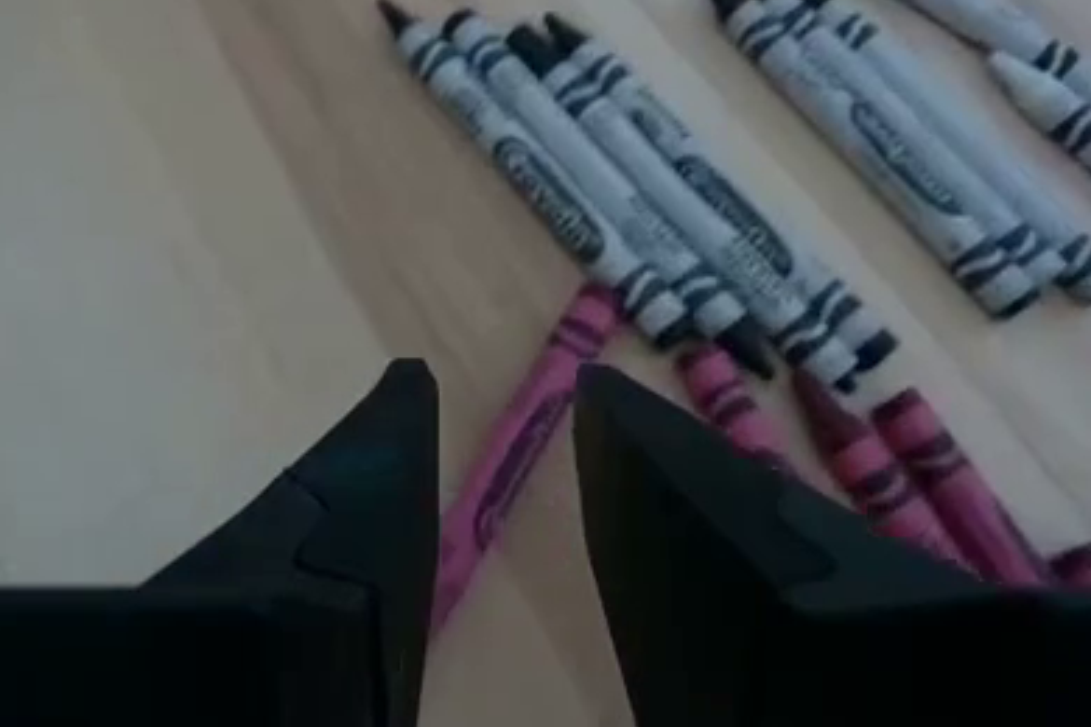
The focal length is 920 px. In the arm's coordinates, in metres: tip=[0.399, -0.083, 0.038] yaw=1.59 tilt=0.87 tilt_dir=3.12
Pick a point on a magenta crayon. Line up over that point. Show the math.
Magenta crayon: at (510, 443)
Where the gripper would land: (483, 486)
Gap right in the image ≈ 0.005 m
Gap up in the image ≈ 0.007 m
Image right, in the arm's axes = (cos(yaw), sin(yaw)) = (cos(1.59), sin(1.59)) = (-0.019, 1.000)
Image up, in the arm's axes = (-sin(yaw), cos(yaw)) = (-1.000, -0.019)
Move = gap right × image right + gap up × image up = 0.005 × (-0.019, 1.000) + 0.007 × (-1.000, -0.019) = (-0.007, 0.005) m
Goal = tip + move = (0.399, -0.083) + (-0.007, 0.005) = (0.392, -0.078) m
Distance to move = √((-0.007)² + 0.005²) = 0.009 m
Lined up before the move (within 0.02 m)? 0.009 < 0.02, so yes
